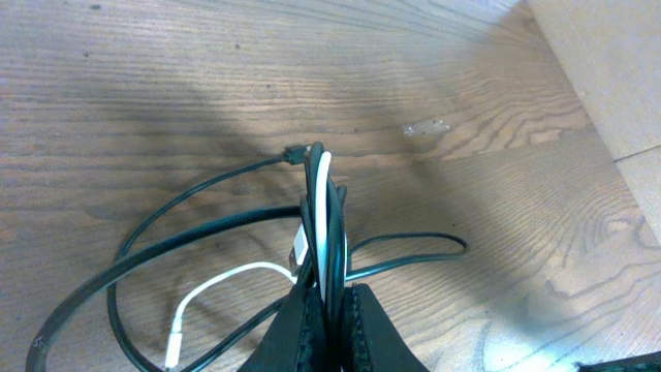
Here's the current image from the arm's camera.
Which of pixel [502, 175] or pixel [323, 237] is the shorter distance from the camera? pixel [323, 237]
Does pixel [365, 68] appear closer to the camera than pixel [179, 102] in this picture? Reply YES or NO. NO
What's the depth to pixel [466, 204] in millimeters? 401mm
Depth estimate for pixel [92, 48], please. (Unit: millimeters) 255mm
